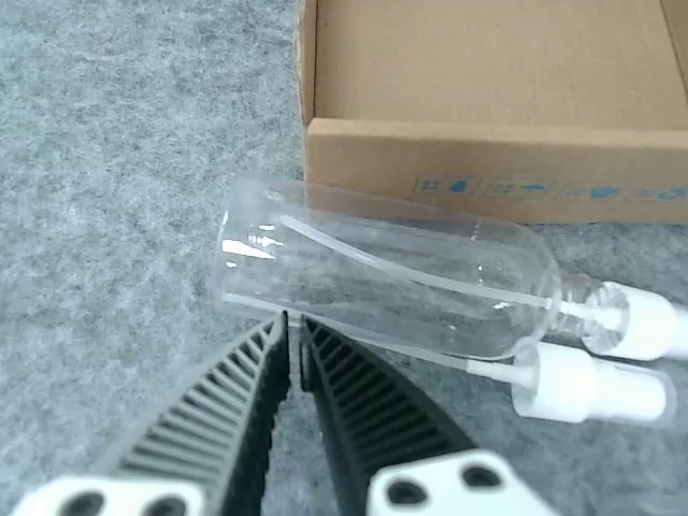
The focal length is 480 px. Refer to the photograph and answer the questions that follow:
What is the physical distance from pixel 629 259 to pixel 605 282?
0.49 inches

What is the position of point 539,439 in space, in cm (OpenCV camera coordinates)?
(6.1, 5.5, 15.1)

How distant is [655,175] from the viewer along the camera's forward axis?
139 millimetres

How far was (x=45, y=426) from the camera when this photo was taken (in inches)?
5.70

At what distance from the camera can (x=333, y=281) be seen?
153 mm

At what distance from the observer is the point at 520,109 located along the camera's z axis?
0.188m

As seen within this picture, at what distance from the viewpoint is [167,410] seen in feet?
0.311

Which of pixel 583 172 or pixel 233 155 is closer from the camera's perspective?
pixel 583 172

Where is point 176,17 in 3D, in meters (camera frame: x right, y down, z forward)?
(-0.069, -0.100, 0.200)

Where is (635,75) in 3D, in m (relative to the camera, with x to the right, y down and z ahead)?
(0.117, -0.074, 0.194)

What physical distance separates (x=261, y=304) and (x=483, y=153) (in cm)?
8.0

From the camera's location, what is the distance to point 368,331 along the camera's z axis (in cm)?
15.6

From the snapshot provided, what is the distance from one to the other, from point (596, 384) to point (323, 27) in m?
0.165

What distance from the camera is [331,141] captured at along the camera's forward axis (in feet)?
0.409

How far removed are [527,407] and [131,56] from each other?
7.59 inches

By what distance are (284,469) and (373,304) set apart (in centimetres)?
5.5

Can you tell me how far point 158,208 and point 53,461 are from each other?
8.5 cm

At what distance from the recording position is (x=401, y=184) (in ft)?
0.480

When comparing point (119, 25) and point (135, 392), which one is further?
point (119, 25)

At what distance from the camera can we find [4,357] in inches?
5.96

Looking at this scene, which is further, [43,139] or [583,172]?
[43,139]
